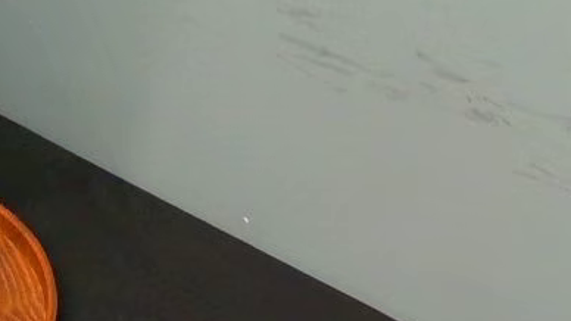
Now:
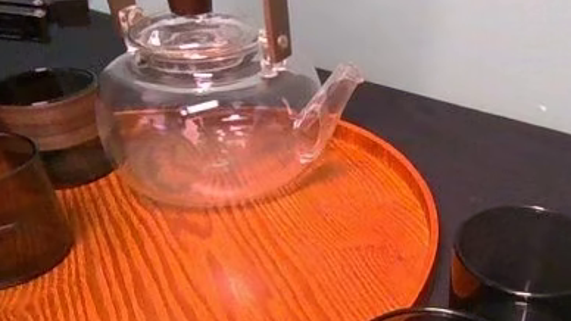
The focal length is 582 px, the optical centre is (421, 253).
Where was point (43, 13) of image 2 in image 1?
out of view
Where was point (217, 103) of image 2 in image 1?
out of view
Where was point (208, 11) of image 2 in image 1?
out of view
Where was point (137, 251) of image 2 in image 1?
out of view
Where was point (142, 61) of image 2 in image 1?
out of view
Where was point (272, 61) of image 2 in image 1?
out of view
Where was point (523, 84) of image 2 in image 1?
[229, 194]
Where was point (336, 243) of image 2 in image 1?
out of view
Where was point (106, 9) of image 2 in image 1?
out of view
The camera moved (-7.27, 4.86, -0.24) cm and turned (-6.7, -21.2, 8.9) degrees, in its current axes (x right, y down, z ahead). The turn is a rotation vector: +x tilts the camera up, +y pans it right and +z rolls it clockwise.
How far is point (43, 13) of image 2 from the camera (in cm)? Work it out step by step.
In image 1: out of view, so can't triangulate
Depth by eye ~ 32.7 cm
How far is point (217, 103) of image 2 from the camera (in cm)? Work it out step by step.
In image 1: out of view, so can't triangulate
Depth by eye ~ 33.6 cm
